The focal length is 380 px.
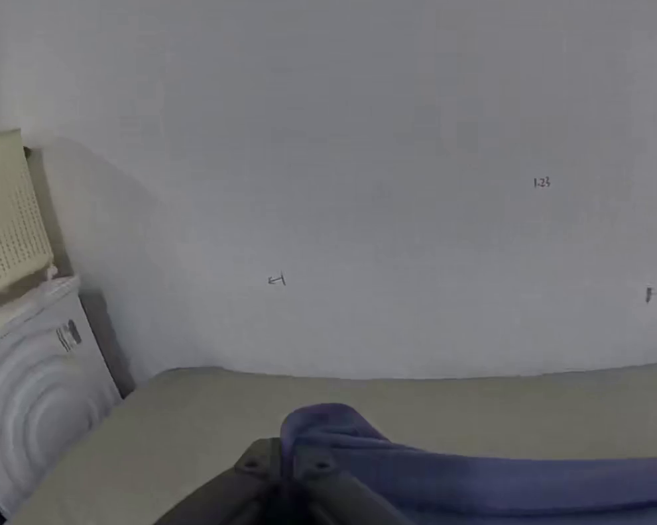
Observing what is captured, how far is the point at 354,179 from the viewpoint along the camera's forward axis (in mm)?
820

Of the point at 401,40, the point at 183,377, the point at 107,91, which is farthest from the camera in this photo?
the point at 183,377

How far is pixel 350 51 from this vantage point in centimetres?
72.4

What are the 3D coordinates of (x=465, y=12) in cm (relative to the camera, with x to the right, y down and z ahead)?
(29.8, -52.3, 65.1)

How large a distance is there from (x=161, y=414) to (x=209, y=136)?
2.330 ft

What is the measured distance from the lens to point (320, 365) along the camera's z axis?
1000 millimetres

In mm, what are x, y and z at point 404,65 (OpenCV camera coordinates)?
(165, -412, 716)

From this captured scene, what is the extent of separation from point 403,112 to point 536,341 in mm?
638

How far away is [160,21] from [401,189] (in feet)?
2.358

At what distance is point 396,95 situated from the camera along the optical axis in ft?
2.431

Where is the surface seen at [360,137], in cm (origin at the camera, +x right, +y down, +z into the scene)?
(7.3, -27.0, 78.5)

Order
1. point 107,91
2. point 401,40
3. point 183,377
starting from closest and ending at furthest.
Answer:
point 401,40, point 107,91, point 183,377

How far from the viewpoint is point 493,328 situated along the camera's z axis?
34.23 inches

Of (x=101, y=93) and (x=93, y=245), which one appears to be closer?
(x=101, y=93)

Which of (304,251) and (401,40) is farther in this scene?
(304,251)

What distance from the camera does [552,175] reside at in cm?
73.0

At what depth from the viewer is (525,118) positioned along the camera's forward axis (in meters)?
0.703

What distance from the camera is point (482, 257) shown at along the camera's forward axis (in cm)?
82.2

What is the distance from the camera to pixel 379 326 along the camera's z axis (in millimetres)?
928

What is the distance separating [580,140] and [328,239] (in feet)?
2.060

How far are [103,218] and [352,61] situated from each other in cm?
81.9

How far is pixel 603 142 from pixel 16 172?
154.2cm

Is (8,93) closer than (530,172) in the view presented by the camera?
No
